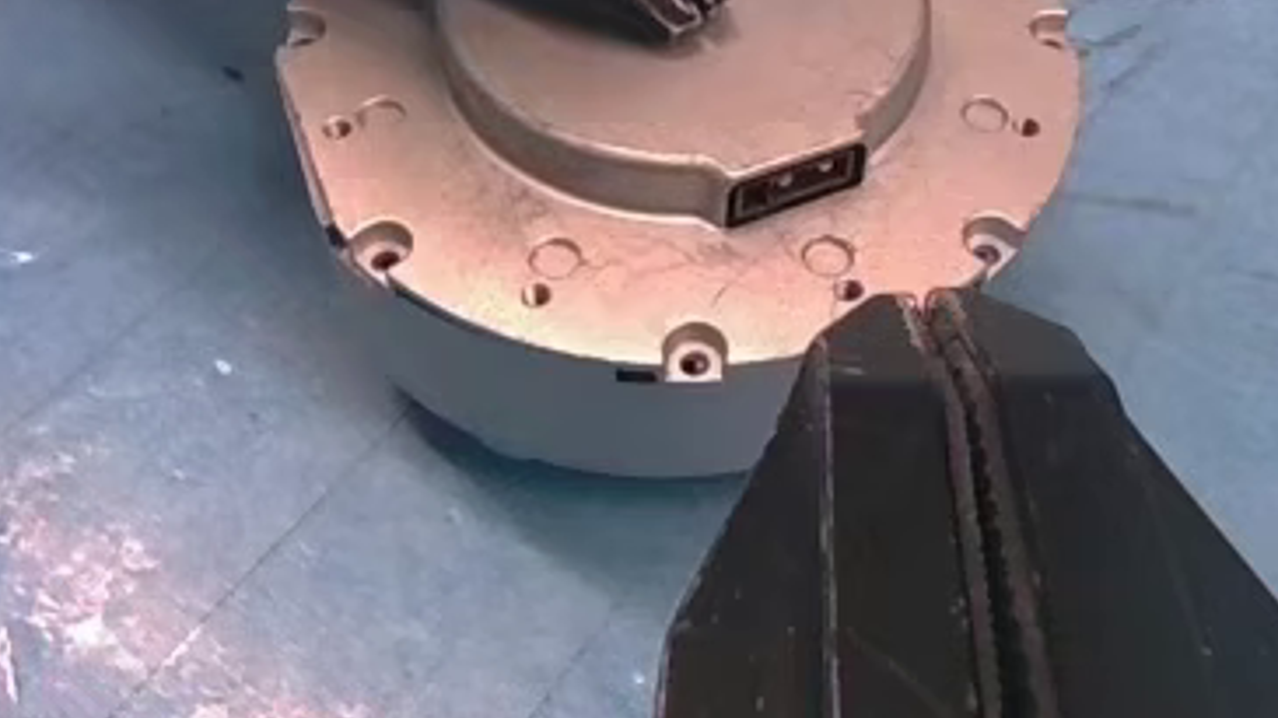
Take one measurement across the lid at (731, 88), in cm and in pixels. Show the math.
True size ≈ 9.3 cm
Endpoints: (309, 181), (1062, 16)
Apparent size = sqrt((1062 - 309)^2 + (181 - 16)^2) = 771 px
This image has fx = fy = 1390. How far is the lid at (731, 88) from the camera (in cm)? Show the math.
Depth = focal length * true size / apparent size = 1390 * 9.3 / 771 = 16.8 cm
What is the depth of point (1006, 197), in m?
0.15
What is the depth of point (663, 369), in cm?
13.9
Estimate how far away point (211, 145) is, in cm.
19.7
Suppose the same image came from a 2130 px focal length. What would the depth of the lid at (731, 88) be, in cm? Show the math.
Depth = focal length * true size / apparent size = 2130 * 9.3 / 771 = 25.7 cm
